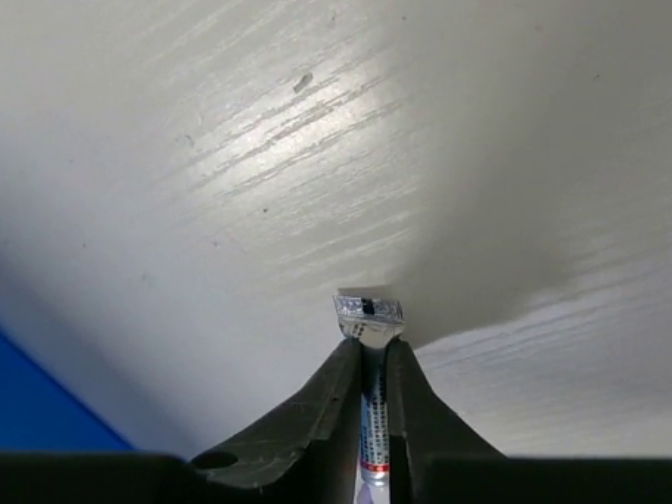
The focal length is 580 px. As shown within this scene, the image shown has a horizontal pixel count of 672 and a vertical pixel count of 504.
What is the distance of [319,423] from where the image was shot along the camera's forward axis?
9.0 cm

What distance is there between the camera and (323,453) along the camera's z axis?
0.258 ft

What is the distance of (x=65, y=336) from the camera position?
0.184 metres

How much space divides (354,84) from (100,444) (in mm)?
145

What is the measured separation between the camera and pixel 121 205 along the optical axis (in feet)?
0.509

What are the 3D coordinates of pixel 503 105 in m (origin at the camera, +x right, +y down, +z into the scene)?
(0.034, -0.030, 0.116)

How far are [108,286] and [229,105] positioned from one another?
0.069 meters

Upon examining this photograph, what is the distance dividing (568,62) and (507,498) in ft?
0.326

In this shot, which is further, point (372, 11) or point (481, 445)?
point (372, 11)

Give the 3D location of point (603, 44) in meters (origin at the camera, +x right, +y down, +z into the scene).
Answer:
(0.050, -0.039, 0.106)

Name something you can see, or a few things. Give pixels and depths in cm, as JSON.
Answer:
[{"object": "small silvery tube", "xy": [367, 308], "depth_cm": 14.6}]

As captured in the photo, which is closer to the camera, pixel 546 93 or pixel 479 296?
pixel 546 93

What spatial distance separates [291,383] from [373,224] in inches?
2.30

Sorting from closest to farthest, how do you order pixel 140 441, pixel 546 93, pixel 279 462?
1. pixel 279 462
2. pixel 546 93
3. pixel 140 441

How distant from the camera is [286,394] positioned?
170 millimetres

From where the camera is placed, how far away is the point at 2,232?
0.171 metres

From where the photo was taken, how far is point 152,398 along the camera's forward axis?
0.187 meters

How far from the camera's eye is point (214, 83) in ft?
0.433
